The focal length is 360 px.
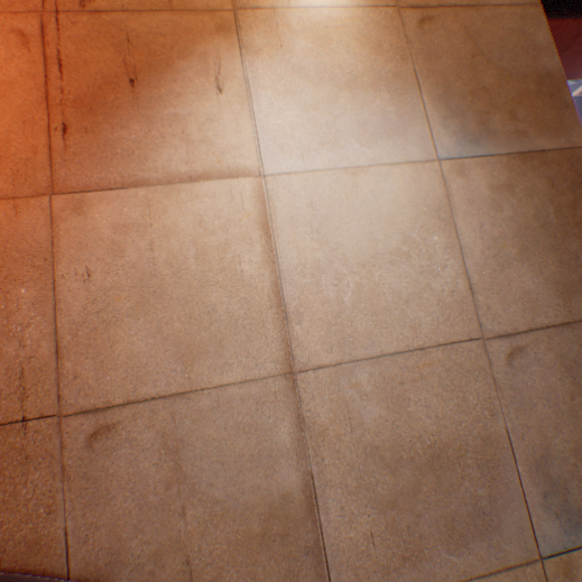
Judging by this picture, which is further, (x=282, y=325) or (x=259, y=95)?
(x=259, y=95)

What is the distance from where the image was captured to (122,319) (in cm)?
241

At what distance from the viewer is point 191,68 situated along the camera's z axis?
2752 millimetres

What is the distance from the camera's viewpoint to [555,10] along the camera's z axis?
26.9 ft

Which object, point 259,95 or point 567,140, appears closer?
point 259,95

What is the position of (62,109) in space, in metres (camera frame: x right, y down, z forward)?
(-1.70, -1.35, 2.54)

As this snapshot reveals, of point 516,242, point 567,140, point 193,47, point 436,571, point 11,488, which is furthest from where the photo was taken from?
point 567,140

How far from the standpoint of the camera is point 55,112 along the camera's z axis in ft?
8.29

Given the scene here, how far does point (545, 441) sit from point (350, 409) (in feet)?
4.94

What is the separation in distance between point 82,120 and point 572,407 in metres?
4.28

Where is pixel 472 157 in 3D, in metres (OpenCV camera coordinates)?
(1.55, -1.15, 3.05)

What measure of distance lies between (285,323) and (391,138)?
5.85ft

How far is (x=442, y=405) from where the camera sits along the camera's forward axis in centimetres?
269

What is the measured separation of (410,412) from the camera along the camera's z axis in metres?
2.65

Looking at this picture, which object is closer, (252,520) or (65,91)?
(252,520)

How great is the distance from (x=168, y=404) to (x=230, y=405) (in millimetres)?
403

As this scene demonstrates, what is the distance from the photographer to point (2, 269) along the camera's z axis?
233 cm

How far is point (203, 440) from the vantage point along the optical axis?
94.2 inches

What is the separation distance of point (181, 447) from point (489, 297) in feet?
8.28

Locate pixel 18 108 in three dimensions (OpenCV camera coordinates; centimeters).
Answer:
(-199, -134, 249)

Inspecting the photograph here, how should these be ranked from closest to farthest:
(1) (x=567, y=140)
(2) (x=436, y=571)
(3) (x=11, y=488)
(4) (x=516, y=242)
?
(3) (x=11, y=488) < (2) (x=436, y=571) < (4) (x=516, y=242) < (1) (x=567, y=140)

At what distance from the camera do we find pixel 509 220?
302 cm

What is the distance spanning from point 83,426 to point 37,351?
57 cm
